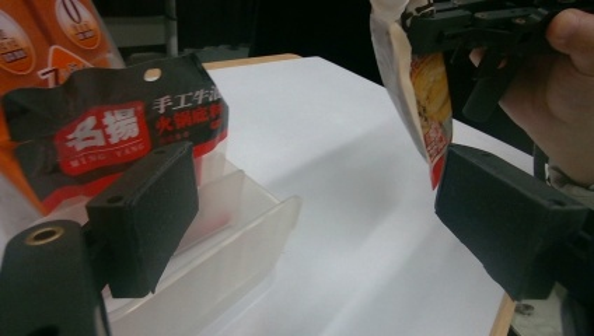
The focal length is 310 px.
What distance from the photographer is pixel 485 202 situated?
81 mm

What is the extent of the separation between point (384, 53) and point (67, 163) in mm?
181

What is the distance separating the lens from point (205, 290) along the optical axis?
0.492 ft

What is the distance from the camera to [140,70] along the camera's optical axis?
14.2 cm

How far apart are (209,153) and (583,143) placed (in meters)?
0.305

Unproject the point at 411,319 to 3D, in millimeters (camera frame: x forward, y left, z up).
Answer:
(228, -86, -115)

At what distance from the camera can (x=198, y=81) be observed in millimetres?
170

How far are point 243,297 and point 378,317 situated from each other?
3.99 inches

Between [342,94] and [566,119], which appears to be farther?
[342,94]

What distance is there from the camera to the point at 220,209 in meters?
0.233

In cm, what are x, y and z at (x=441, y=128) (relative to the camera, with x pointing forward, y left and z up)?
(22.3, -10.6, 3.0)

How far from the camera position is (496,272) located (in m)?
0.078

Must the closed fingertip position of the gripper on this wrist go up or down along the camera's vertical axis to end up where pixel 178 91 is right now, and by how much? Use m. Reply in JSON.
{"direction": "up", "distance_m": 0.043}

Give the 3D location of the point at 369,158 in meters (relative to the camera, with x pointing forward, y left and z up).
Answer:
(0.402, -0.095, 0.012)

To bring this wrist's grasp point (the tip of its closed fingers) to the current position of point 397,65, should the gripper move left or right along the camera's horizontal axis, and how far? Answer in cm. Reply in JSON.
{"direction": "right", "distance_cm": 5.1}

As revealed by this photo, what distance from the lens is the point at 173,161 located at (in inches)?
3.37

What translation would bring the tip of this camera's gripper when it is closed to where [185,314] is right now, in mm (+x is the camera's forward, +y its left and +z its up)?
(37, 65, -70)

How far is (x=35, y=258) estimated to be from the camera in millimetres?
56

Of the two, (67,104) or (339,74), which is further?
(339,74)

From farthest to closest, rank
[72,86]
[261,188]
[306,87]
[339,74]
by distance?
[339,74] > [306,87] > [261,188] > [72,86]

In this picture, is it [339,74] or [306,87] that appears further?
[339,74]

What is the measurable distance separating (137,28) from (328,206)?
1799 millimetres

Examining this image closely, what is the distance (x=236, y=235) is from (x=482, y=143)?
1.666ft

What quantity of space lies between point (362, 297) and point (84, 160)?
206mm

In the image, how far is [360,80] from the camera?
65.7cm

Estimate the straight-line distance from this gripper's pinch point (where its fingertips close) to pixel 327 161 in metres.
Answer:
0.267

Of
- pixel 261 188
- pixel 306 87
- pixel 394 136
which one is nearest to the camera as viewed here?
pixel 261 188
